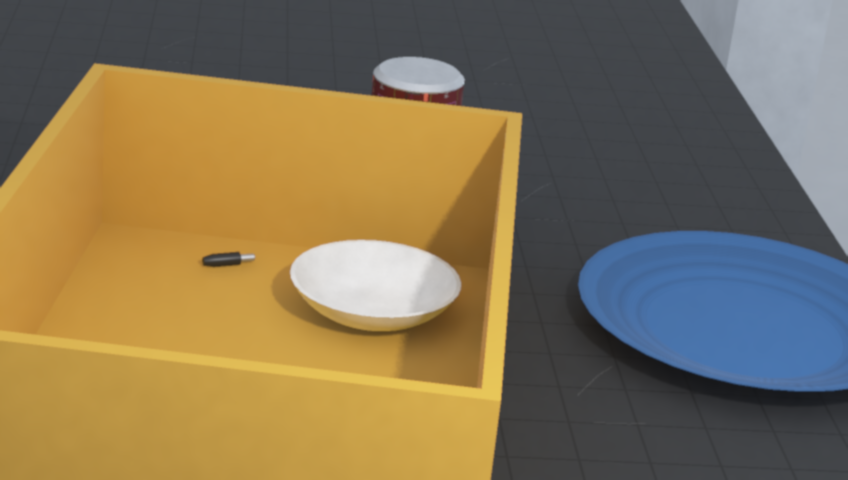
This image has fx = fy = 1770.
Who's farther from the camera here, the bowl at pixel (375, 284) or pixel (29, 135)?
pixel (29, 135)

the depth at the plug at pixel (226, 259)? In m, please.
1.22 m

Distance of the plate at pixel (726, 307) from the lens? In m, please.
1.24 m

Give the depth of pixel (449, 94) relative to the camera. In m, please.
1.26 m

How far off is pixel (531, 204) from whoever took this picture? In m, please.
1.38 m

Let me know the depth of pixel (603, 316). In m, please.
1.18 m

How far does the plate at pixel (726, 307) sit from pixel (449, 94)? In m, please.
0.25 m

